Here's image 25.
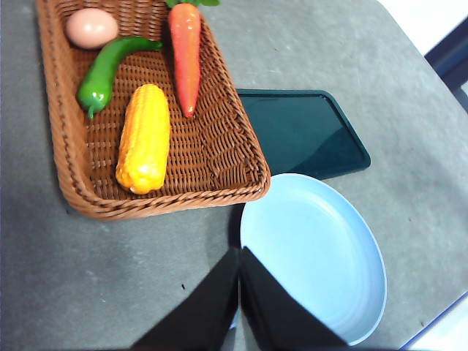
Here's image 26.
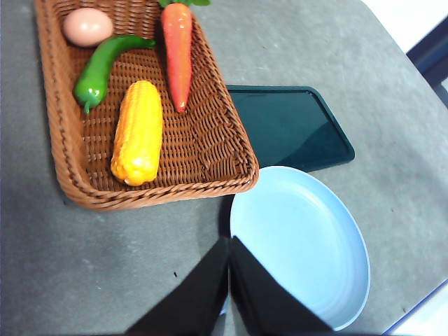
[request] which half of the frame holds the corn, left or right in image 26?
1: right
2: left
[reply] 2: left
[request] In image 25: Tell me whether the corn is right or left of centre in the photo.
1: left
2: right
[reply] 1: left
